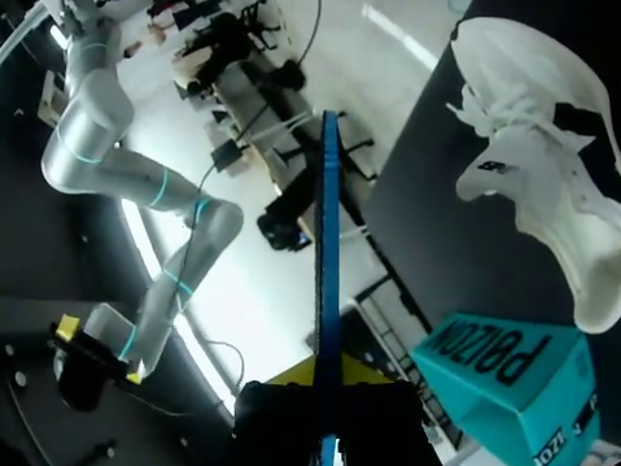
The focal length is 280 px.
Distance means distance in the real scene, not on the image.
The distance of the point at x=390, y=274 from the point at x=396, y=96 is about 2.17 metres.
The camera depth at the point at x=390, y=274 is 3.13 metres.
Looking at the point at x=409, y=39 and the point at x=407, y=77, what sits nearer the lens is the point at x=409, y=39.
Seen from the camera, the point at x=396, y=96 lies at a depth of 1.47 metres.
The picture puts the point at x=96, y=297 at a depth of 2.60 metres.
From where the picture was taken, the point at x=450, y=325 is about 0.55 metres away.
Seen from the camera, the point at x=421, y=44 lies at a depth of 1.02 metres.
